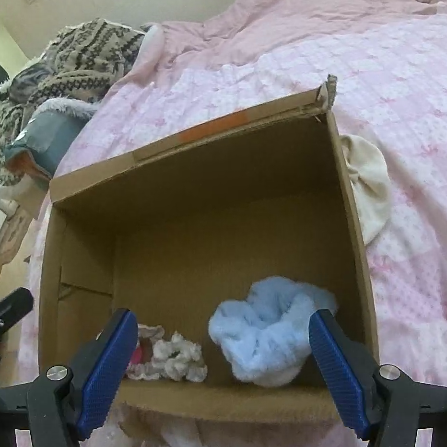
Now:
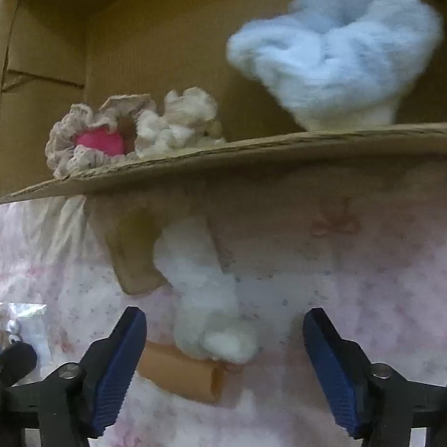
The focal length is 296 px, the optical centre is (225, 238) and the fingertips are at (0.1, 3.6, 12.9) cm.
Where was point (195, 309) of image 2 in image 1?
out of view
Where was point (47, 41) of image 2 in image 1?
[87, 258]
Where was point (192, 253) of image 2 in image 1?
[185, 433]
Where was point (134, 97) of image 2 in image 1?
[151, 328]
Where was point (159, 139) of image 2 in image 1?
[167, 364]
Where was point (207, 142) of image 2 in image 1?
[195, 369]
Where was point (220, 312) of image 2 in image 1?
out of view
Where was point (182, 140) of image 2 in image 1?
[180, 370]
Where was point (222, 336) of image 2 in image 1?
out of view
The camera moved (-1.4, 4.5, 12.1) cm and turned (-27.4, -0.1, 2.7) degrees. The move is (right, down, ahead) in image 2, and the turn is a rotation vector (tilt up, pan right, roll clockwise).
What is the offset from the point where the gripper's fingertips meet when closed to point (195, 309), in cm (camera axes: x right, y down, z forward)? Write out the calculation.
Match in image 1: out of view, so can't triangulate
Depth: about 12.5 cm
Right of the camera = (x - centre x) * depth / focal length = (195 - 225) * 12.5 / 296 = -1.3 cm
Down from the camera = (y - centre y) * depth / focal length = (309 - 238) * 12.5 / 296 = 3.0 cm
From the fingertips = (right, down, depth) - fingertips = (-1.3, 3.0, 12.5) - (0.1, 3.6, 12.9) = (-1.4, -0.6, -0.4) cm
Is that point where the fingertips would close? yes
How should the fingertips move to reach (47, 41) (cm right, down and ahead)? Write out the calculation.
Match in image 1: (87, 258)
Lens distortion: too large to triangulate
Depth: about 16.7 cm
Right of the camera: about -14.5 cm
Down from the camera: about -16.0 cm
From the fingertips = (right, down, depth) - fingertips = (-14.5, -16.0, 16.7) - (0.1, 3.6, 12.9) = (-14.6, -19.6, 3.8) cm
Is that point where the fingertips would close? no
